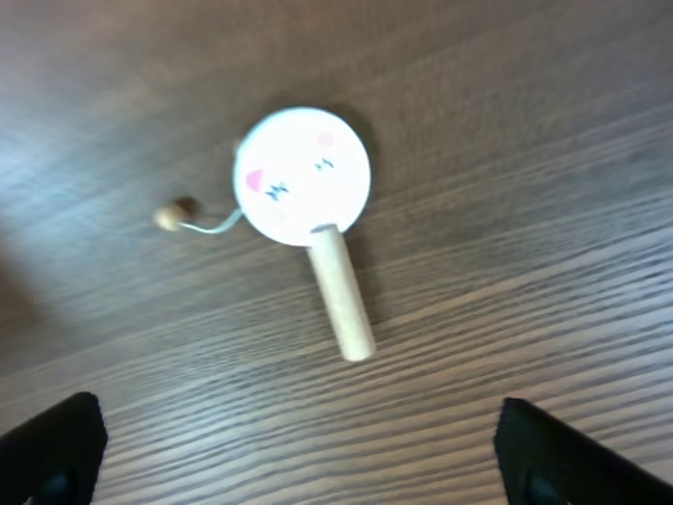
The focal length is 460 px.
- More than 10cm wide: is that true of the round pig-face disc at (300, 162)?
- no
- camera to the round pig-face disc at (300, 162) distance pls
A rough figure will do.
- 17cm
